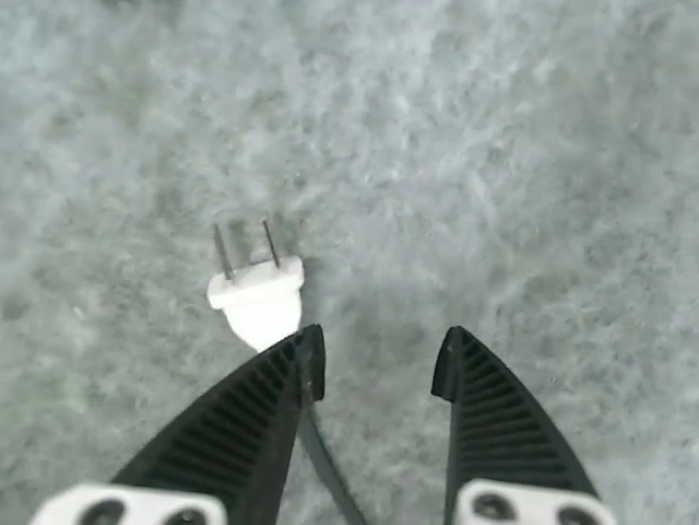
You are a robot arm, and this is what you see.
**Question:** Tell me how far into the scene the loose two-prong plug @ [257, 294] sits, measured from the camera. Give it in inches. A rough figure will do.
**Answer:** That's 5in.

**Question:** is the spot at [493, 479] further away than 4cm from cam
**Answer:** Yep.

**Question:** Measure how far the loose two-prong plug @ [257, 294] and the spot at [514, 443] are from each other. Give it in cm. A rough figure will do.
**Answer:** Looks like 7cm.

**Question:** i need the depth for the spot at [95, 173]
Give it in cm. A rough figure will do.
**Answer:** Estimated at 12cm.

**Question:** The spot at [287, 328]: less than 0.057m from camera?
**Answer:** Nope.

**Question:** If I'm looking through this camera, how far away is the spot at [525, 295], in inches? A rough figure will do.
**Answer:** Looks like 6in.

